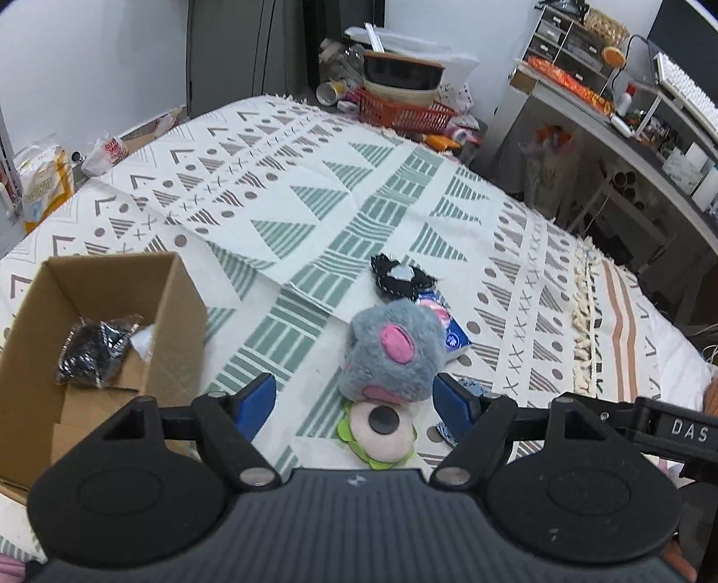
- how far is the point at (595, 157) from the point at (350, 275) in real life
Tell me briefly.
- I'd say 81.9 centimeters.
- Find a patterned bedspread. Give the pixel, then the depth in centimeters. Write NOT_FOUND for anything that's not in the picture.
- (313, 189), 43.3 centimeters
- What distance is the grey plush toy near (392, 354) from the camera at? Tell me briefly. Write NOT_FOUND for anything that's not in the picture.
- Around 21.1 centimeters.
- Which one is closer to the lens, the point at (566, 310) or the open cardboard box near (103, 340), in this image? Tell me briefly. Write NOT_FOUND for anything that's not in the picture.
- The open cardboard box near (103, 340), it seems.
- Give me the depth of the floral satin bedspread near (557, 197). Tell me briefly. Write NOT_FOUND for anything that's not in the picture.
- NOT_FOUND
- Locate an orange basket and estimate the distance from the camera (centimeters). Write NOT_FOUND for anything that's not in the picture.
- (404, 111), 55.7 centimeters
